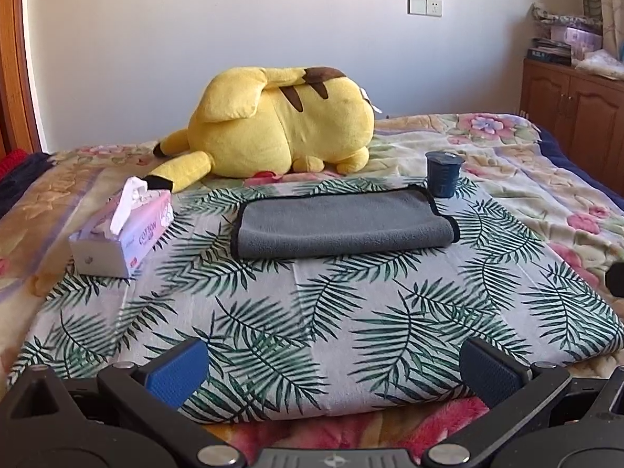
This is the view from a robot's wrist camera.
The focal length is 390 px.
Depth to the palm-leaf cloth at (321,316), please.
38.0 cm.
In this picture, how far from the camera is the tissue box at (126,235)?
41.3 cm.
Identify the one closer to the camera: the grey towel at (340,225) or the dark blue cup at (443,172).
The grey towel.
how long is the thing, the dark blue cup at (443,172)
7.9 cm.
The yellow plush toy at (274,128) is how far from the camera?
71.9 cm.
